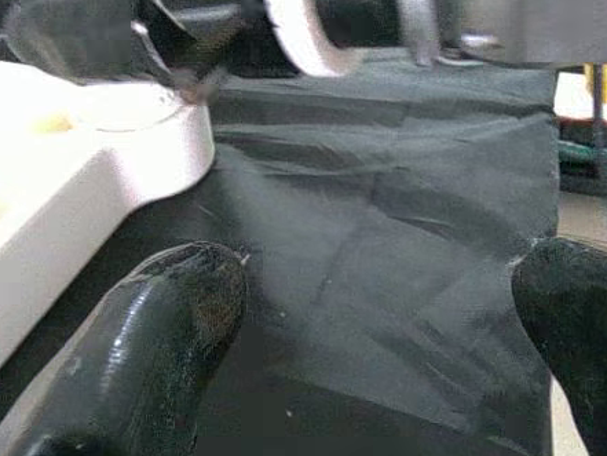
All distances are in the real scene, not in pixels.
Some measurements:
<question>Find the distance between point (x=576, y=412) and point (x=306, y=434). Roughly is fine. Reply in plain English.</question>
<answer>Best guess: 11 centimetres.</answer>
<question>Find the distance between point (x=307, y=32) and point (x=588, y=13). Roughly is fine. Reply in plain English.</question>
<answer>Best guess: 7 centimetres.</answer>
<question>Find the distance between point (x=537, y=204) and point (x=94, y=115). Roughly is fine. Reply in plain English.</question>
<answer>Best guess: 19 centimetres.</answer>
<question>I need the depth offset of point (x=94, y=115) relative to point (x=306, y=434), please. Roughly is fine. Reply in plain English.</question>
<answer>Around 6 centimetres deeper.</answer>
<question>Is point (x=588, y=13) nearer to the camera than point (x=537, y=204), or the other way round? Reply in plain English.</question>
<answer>Point (x=588, y=13) is in front.</answer>
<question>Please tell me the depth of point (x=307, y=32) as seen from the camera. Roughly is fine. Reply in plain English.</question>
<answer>15 centimetres.</answer>
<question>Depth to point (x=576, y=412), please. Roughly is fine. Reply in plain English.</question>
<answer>About 8 centimetres.</answer>
